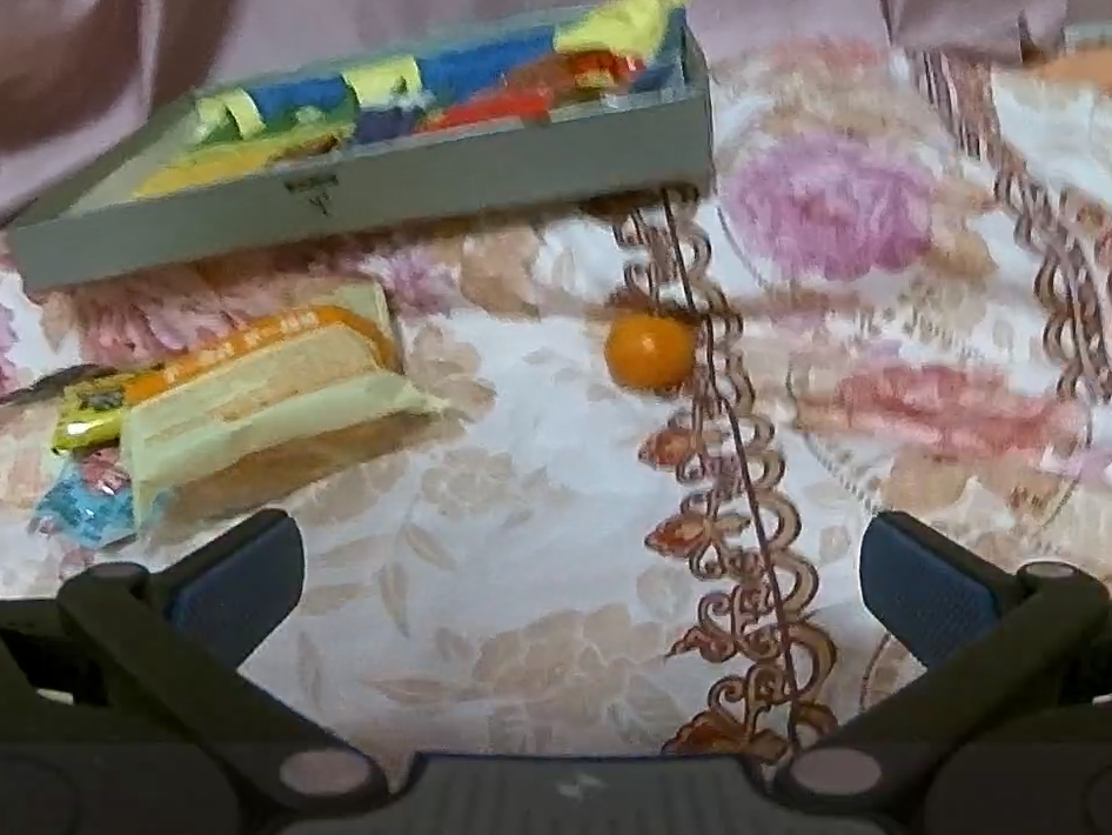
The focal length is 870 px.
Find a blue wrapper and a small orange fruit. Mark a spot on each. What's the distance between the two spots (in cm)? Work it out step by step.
Blue wrapper: at (85, 505), depth ≈ 32.4 cm
Small orange fruit: at (649, 352), depth ≈ 34.8 cm
Gap in the image plane ≈ 24.9 cm
Depth gap = 34.8 - 32.4 = 2.4 cm
Straight-line distance = sqrt(gap in the image plane^2 + depth gap^2) = sqrt(24.9^2 + 2.4^2) = 25.0 cm
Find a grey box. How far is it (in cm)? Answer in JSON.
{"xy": [384, 199], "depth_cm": 35.7}
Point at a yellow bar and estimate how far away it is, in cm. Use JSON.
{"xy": [96, 405], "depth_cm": 34.9}
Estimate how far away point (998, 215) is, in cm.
33.6
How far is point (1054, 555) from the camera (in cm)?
23.4
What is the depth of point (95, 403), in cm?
35.2
